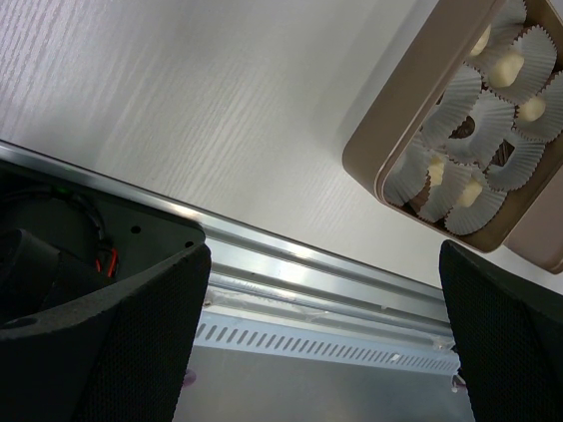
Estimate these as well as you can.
Do you know how far the fingertips are from the brown box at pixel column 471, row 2, in cm?
Answer: 22.3 cm
